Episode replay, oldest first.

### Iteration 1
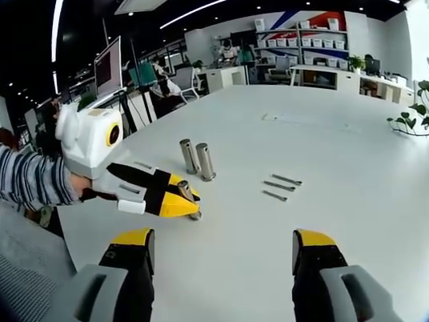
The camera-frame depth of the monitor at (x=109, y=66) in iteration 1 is 23.4 inches.
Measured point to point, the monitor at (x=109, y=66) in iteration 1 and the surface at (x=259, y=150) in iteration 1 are 30.4 inches apart.

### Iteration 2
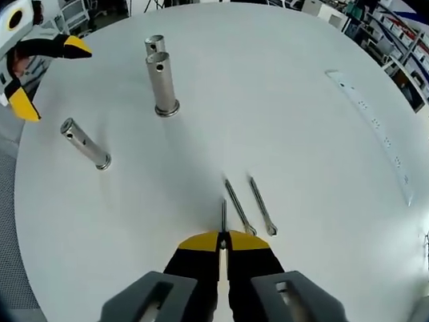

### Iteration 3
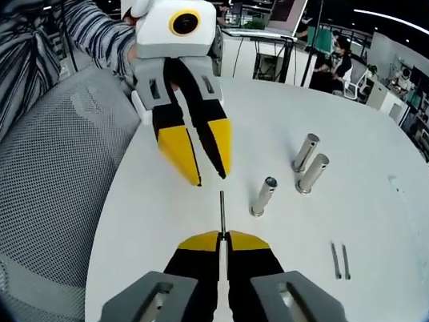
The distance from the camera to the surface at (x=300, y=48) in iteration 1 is 142.4 inches.
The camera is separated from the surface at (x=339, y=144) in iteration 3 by 12.3 inches.
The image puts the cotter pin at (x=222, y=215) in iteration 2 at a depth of 5.2 inches.
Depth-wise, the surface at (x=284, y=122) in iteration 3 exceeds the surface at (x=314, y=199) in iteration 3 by 5.4 inches.
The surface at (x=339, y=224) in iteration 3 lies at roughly 7.3 inches from the camera.
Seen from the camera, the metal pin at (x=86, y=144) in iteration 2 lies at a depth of 4.2 inches.
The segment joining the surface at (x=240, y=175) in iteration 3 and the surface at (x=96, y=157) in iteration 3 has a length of 9.3 inches.
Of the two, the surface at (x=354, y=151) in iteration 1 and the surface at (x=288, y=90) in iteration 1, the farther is the surface at (x=288, y=90) in iteration 1.
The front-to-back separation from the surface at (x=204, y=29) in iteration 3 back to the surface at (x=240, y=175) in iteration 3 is 4.9 inches.
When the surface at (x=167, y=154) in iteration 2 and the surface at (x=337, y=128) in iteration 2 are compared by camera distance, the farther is the surface at (x=337, y=128) in iteration 2.
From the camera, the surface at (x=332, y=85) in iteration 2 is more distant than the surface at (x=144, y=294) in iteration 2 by 7.1 inches.
